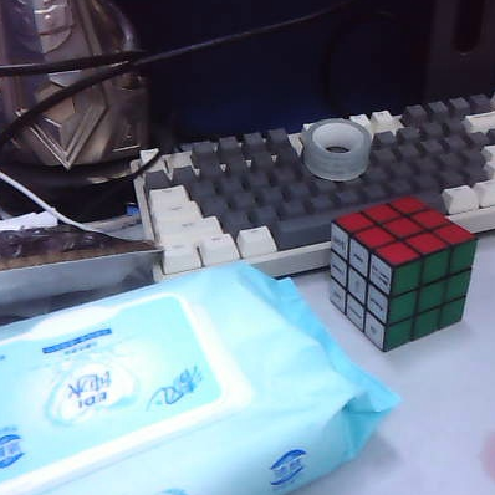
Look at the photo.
If the blue wipes packet seen at (76, 440) were knocked straight sideways toward the closer of the photo's left and right edges, which edge would it head for, right or left?
A. left B. right
Answer: A.
Would pulling the tape roll to the left bring it closer to the centre of the photo?
A. no B. yes
Answer: B.
Under the rule 'ignore the tape roll unless it is the farther of it and the blue wipes packet seen at (76, 440) from the lens', is the tape roll ignored?
A. yes B. no
Answer: B.
If the blue wipes packet seen at (76, 440) were shoved straight toward the tape roll, which way would it slide in the camera's view, right or left?
A. right B. left
Answer: A.
When painting this scene from back to front, would the blue wipes packet seen at (76, 440) be painted before the tape roll?
A. no B. yes
Answer: A.
